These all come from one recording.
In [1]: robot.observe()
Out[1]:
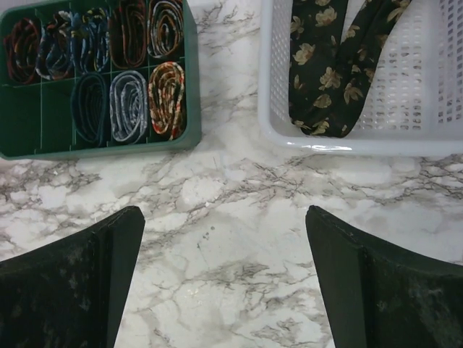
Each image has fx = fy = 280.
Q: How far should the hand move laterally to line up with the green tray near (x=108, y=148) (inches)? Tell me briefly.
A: That's 6.4 inches to the left.
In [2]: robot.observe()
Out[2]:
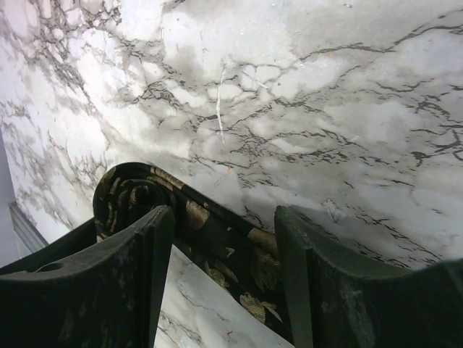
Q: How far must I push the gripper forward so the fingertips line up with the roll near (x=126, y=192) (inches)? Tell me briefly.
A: 1.5 inches more.
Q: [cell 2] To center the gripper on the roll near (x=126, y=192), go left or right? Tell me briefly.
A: Easy: left.
